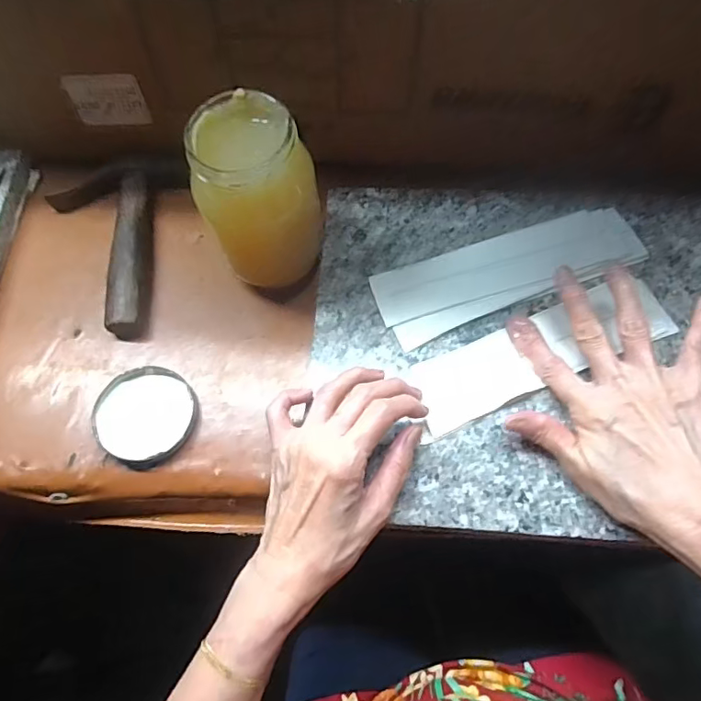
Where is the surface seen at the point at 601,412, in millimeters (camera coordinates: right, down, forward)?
(153, 39, 317)

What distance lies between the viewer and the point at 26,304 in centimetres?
42.7

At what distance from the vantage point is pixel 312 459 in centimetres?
30.0

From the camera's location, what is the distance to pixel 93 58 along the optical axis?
1.329 ft

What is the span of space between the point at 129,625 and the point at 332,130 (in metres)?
1.10

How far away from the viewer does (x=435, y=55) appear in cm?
38.9

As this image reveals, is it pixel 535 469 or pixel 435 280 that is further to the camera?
pixel 435 280

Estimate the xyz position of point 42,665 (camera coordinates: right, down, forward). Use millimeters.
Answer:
(-580, 594, 941)

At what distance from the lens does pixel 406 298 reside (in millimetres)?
391

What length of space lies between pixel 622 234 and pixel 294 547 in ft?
1.08

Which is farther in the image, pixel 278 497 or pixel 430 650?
pixel 430 650

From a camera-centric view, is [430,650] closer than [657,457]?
No

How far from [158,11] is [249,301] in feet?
0.66

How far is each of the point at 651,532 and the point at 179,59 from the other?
443mm

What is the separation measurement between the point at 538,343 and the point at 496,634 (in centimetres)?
30.4

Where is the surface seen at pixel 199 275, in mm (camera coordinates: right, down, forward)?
(-122, -60, 432)

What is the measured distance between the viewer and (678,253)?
15.63 inches

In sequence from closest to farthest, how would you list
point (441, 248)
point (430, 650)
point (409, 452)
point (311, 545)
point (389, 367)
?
1. point (311, 545)
2. point (409, 452)
3. point (389, 367)
4. point (441, 248)
5. point (430, 650)

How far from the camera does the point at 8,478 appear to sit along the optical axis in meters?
0.36

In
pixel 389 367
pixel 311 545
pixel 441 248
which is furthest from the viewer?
pixel 441 248

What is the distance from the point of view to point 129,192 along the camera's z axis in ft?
1.45

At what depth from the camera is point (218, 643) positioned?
286 millimetres

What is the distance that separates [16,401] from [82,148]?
8.78 inches
